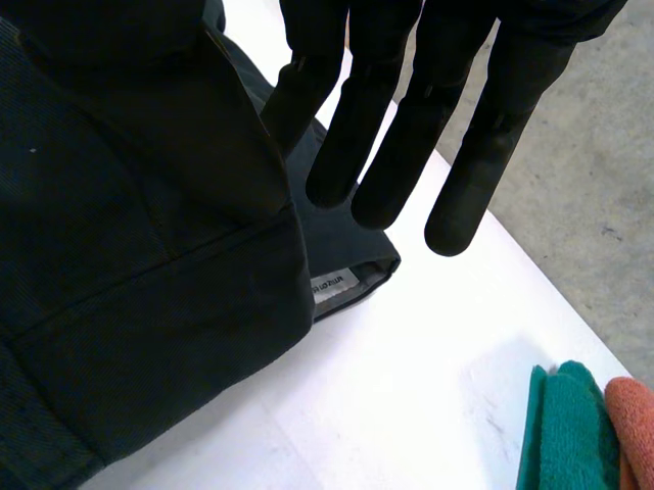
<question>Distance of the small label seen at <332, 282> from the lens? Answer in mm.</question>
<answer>Around 276 mm.</answer>
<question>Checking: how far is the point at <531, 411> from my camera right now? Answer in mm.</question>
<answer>The point at <531, 411> sits about 347 mm away.</answer>
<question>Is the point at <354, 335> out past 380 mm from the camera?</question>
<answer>No</answer>
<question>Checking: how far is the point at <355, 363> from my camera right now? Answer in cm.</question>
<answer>25.6 cm from the camera.</answer>
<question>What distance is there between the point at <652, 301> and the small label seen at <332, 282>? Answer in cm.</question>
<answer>Around 56.4 cm.</answer>
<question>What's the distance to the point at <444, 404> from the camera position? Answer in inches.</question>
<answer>Around 11.3 in.</answer>
